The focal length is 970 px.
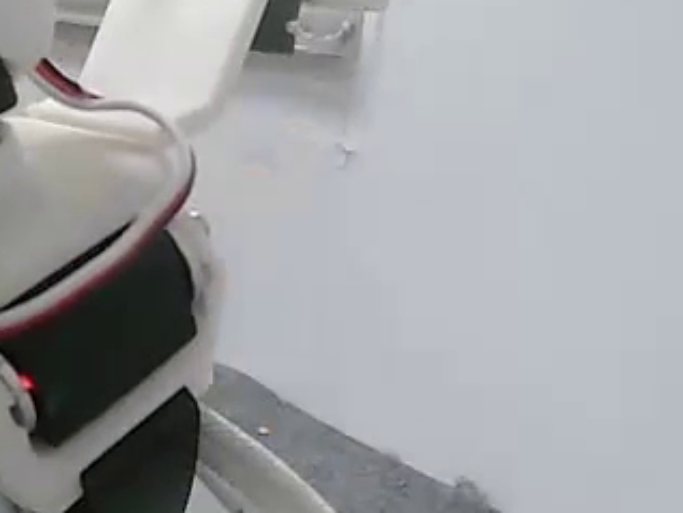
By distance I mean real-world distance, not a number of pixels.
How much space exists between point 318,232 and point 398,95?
101 millimetres

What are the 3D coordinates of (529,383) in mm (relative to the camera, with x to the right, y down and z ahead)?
(95, 64, 492)

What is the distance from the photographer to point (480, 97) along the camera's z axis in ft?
1.651

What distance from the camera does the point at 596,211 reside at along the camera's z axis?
46.0cm

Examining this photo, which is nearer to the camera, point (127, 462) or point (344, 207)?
point (127, 462)

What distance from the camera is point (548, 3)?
0.474m

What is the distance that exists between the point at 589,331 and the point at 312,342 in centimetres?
19.8

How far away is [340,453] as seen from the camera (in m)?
0.564

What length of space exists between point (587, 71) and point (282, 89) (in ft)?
0.690

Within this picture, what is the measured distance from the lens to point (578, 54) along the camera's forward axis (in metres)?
0.464

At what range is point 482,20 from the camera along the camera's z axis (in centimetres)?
50.0

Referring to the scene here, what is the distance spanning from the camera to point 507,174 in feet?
1.621

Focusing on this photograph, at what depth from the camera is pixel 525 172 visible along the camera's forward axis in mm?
487

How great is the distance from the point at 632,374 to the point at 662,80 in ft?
0.428

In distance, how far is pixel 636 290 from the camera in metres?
0.447

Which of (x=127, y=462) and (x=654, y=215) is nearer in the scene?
(x=127, y=462)

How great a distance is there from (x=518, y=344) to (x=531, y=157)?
9.3 centimetres

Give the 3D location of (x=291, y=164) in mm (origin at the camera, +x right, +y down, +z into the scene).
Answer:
(-31, -57, 608)

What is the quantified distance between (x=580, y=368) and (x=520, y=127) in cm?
12.1

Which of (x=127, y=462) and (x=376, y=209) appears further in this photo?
(x=376, y=209)

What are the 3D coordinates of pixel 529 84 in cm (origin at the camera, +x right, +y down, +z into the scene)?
(9.0, -8.2, 48.2)
